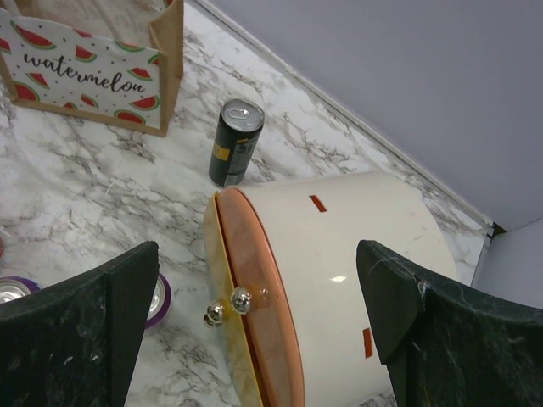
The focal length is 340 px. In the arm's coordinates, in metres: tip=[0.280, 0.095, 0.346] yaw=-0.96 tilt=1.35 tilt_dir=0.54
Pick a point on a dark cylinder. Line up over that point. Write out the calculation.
Dark cylinder: pixel (240, 125)
Where the gripper would land: (201, 317)
Gap right in the picture ≈ 0.025 m
Gap up in the picture ≈ 0.221 m
Picture right, in the arm's axes = (cos(yaw), sin(yaw)) = (cos(-0.96), sin(-0.96)) = (0.574, -0.819)
Picture up, in the arm's axes = (-sin(yaw), cos(yaw)) = (0.819, 0.574)
Move = gap right · picture right + gap up · picture up = 0.025 · (0.574, -0.819) + 0.221 · (0.819, 0.574) = (0.195, 0.106) m
New position = tip + move = (0.280, 0.095) + (0.195, 0.106) = (0.475, 0.201) m
Length of the move = √(0.195² + 0.106²) = 0.222 m
Lined up to begin with (within 0.02 m)? 0.222 ≥ 0.02, so no
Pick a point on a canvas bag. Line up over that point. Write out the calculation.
Canvas bag: pixel (93, 59)
Where the gripper would land: (201, 317)
Gap right in the picture ≈ -0.162 m
Gap up in the picture ≈ 0.305 m
Picture right, in the arm's axes = (cos(yaw), sin(yaw)) = (cos(-0.96), sin(-0.96)) = (0.574, -0.819)
Picture up, in the arm's axes = (-sin(yaw), cos(yaw)) = (0.819, 0.574)
Move = gap right · picture right + gap up · picture up = -0.162 · (0.574, -0.819) + 0.305 · (0.819, 0.574) = (0.157, 0.308) m
New position = tip + move = (0.280, 0.095) + (0.157, 0.308) = (0.437, 0.403) m
Length of the move = √(0.157² + 0.308²) = 0.346 m
Lined up to begin with (within 0.02 m)? 0.346 ≥ 0.02, so no
